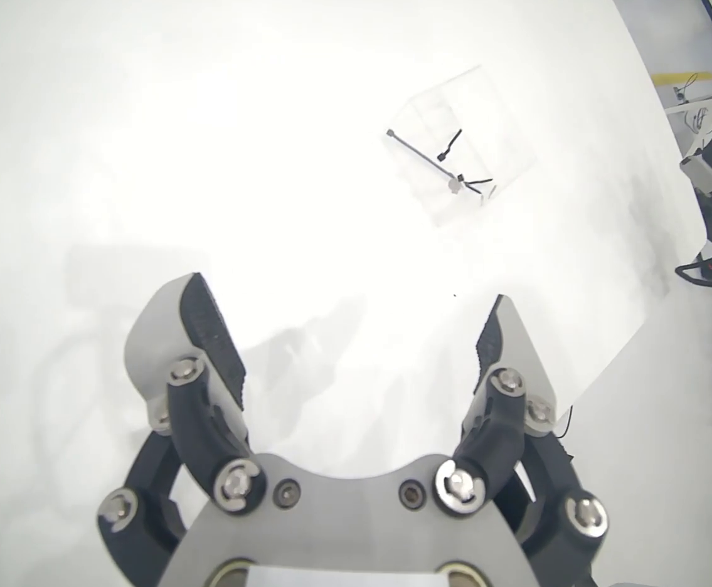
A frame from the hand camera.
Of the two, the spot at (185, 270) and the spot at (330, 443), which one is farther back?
the spot at (330, 443)
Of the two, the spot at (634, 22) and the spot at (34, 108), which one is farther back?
the spot at (634, 22)
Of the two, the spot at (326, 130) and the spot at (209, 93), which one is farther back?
the spot at (326, 130)
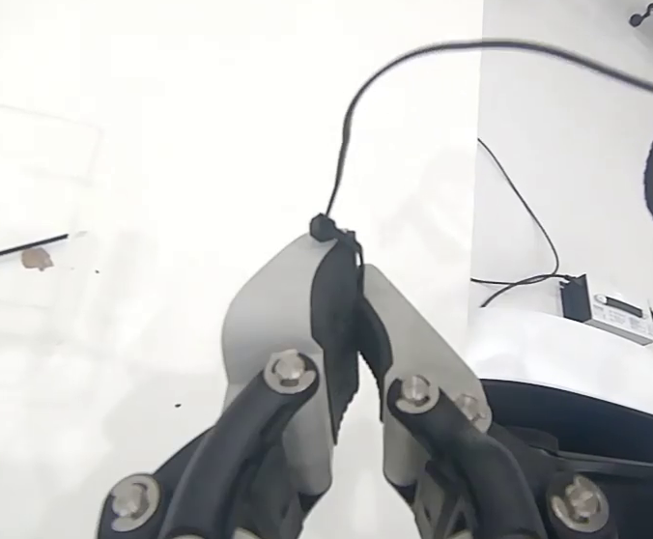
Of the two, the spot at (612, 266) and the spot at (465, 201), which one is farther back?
the spot at (612, 266)
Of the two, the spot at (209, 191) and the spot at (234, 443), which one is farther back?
the spot at (209, 191)
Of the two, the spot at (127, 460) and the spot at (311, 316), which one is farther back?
the spot at (127, 460)
